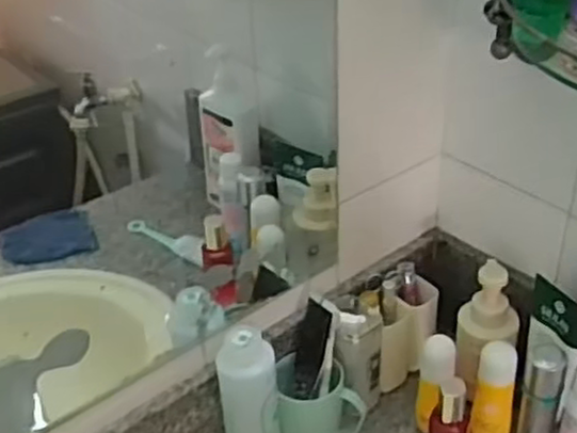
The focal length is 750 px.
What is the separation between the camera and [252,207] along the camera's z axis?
43.56 inches

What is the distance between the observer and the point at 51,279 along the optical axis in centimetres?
119.0

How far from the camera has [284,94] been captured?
1.193 meters

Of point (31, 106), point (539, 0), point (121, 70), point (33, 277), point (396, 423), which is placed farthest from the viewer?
point (121, 70)

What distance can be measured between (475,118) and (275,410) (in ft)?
1.403

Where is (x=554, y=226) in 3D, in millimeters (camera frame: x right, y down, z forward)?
(320, 12, 872)

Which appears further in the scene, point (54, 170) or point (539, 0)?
point (54, 170)

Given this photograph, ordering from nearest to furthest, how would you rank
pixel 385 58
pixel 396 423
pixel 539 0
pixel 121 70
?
pixel 539 0
pixel 385 58
pixel 396 423
pixel 121 70

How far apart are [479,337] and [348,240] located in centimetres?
20.0

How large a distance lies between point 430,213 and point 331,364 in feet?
0.879

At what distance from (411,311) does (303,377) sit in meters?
0.167

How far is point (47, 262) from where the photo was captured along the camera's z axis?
124.0 centimetres

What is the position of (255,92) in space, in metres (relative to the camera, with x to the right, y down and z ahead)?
(-0.050, -0.196, 1.197)

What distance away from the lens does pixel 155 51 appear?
1.696 meters

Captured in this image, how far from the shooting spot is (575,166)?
810 mm

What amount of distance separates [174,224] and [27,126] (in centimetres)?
46.2

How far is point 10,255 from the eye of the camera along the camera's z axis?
1.246 metres

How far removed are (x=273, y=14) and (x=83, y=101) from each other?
51.1 centimetres

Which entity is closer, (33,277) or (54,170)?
(33,277)

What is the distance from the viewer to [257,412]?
82.7 cm

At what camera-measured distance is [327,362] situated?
0.893 meters

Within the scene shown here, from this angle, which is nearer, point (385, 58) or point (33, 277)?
point (385, 58)

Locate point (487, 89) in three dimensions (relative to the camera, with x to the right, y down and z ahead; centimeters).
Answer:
(24.4, -15.6, 89.4)
